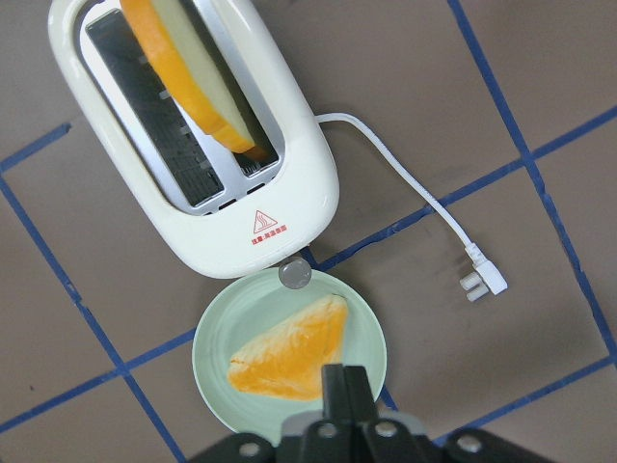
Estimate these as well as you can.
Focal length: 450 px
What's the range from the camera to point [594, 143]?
About 44.1 cm
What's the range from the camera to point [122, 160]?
About 29.3 cm
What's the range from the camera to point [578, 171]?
About 44.6 cm
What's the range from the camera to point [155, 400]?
About 49.6 cm
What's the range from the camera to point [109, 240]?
About 46.7 cm
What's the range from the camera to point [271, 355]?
About 43.4 cm
